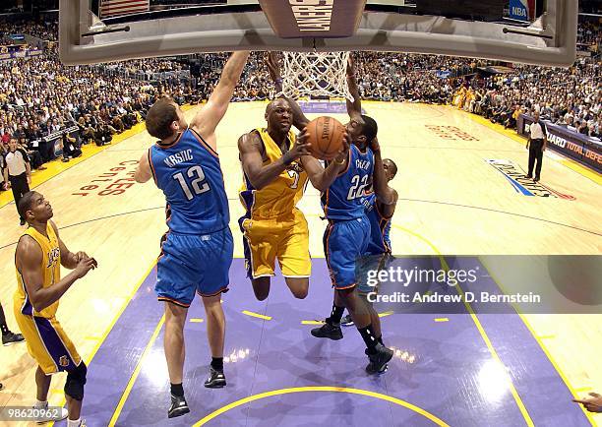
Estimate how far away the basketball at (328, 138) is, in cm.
336.7
